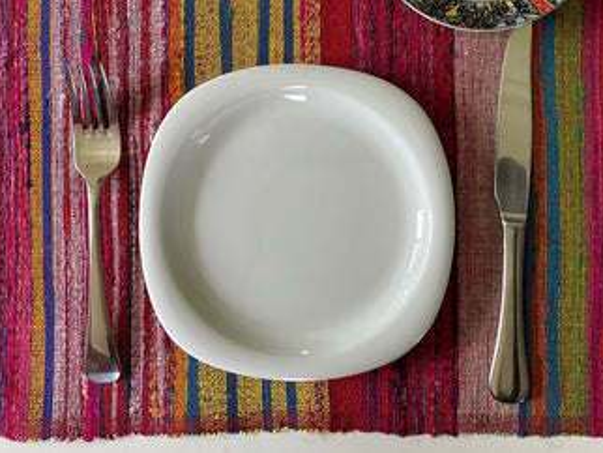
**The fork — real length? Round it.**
19cm.

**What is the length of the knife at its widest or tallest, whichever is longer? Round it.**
22cm.

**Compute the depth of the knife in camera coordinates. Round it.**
59cm.

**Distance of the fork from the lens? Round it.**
59cm.

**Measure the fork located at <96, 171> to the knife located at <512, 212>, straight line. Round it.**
25cm.

